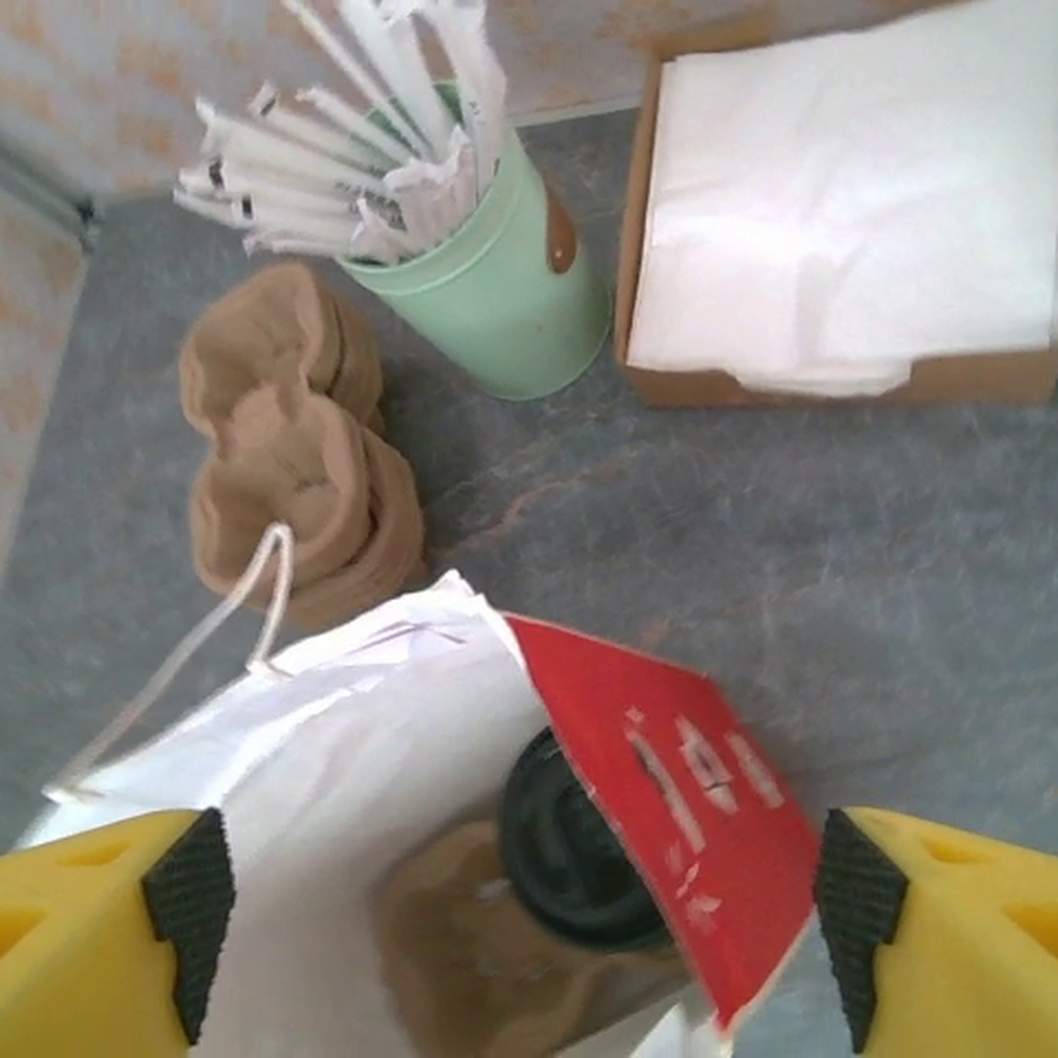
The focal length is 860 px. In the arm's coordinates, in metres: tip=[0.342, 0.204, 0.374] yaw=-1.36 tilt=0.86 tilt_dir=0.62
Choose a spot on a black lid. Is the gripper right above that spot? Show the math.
Black lid: pixel (569, 871)
Going straight down, the gripper lands at: (839, 814)
Offset right in the image ≈ -0.084 m
Offset up in the image ≈ -0.019 m
Image right, in the arm's axes = (cos(yaw), sin(yaw)) = (cos(-1.36), sin(-1.36)) = (0.209, -0.978)
Image up, in the arm's axes = (-sin(yaw), cos(yaw)) = (0.978, 0.209)
Move = offset right × image right + offset up × image up = -0.084 × (0.209, -0.978) + (-0.019) × (0.978, 0.209) = (-0.036, 0.078) m
New position = tip + move = (0.342, 0.204) + (-0.036, 0.078) = (0.306, 0.282) m
Length of the move = √((-0.036)² + 0.078²) = 0.086 m
Lined up (within 0.02 m)? 0.086 ≥ 0.02, so no
